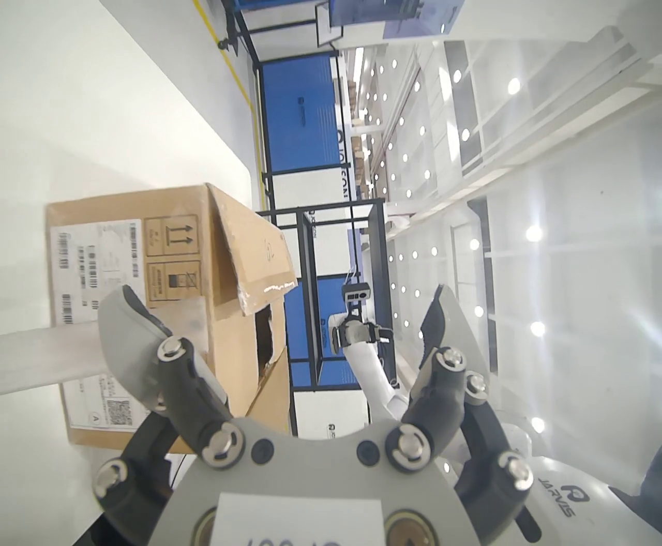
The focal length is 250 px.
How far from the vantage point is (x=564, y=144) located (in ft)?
11.71

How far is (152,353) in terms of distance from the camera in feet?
0.25

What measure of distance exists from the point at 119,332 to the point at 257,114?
12.269 ft

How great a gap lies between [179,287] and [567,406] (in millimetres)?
5723

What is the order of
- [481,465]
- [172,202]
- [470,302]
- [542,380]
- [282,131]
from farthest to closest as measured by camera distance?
[470,302] → [542,380] → [282,131] → [172,202] → [481,465]

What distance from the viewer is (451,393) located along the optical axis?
0.222 ft

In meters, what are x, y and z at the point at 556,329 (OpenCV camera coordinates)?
(3.913, 0.850, 3.817)

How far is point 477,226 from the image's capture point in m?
4.76

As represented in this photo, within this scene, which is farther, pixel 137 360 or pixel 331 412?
pixel 331 412

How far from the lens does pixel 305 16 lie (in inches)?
100.84

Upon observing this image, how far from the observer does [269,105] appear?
124.84 inches

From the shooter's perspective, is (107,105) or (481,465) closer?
(481,465)

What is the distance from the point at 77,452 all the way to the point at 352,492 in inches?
12.72

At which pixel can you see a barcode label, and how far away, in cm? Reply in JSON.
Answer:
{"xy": [91, 263], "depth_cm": 20.3}

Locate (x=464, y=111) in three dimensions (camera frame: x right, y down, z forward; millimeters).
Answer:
(2646, -2956, 4238)

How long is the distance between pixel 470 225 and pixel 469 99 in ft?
7.36

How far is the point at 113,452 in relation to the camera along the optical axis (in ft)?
0.85

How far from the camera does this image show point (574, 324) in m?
3.58
